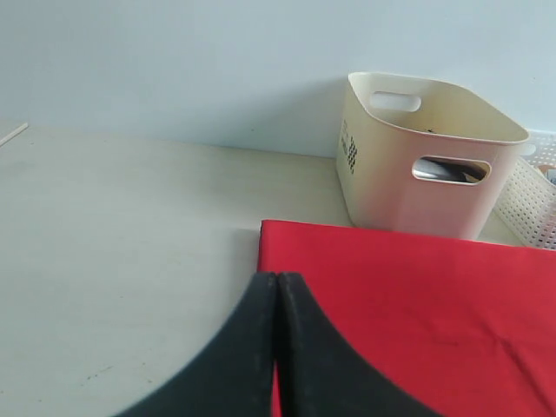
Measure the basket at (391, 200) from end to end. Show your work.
Actual size ≈ 22.5 cm
Edge pixels: (338, 145), (512, 169)
Size in the image = sqrt((512 - 338)^2 + (169 - 145)^2) = 176 px
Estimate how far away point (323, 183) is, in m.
0.613
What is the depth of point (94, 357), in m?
0.325
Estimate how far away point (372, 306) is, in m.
0.380
